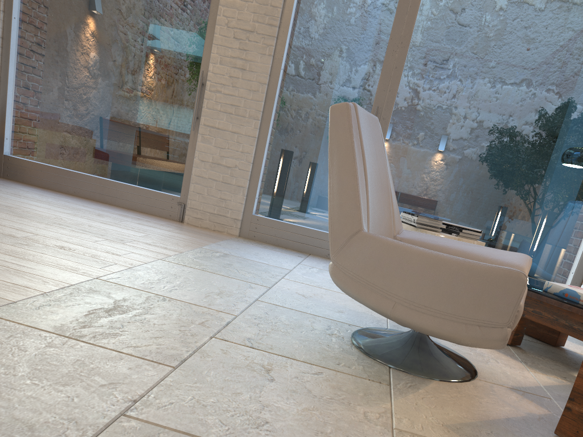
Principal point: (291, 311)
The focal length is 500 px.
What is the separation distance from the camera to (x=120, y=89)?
457 centimetres

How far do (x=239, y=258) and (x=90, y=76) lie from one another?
254 centimetres

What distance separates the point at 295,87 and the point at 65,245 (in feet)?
8.31

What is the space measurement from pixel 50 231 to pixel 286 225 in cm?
207

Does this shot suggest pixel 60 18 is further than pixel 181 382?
Yes

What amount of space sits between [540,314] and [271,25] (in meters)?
3.19

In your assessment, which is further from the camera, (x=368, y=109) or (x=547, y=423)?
(x=368, y=109)

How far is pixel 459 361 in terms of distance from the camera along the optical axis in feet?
7.25

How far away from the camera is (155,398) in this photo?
1.36 meters

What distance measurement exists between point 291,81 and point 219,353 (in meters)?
3.32

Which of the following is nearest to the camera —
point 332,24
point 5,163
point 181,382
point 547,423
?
point 181,382

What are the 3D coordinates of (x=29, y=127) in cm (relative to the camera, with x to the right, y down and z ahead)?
(-254, -178, 481)

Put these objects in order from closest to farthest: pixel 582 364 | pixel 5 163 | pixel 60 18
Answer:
1. pixel 582 364
2. pixel 60 18
3. pixel 5 163

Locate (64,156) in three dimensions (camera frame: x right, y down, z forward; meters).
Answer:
(-2.21, -1.50, 4.82)

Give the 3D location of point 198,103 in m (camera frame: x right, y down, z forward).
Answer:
(-0.82, -1.82, 4.36)

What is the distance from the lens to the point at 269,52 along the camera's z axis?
4.19 m

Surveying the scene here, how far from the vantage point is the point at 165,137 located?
460cm

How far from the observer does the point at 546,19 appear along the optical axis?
387cm

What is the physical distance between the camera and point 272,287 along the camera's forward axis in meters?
2.95

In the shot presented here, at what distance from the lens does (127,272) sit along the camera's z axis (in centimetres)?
255

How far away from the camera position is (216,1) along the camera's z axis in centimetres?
420

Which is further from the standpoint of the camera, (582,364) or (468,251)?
(468,251)

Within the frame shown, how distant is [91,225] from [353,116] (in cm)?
230
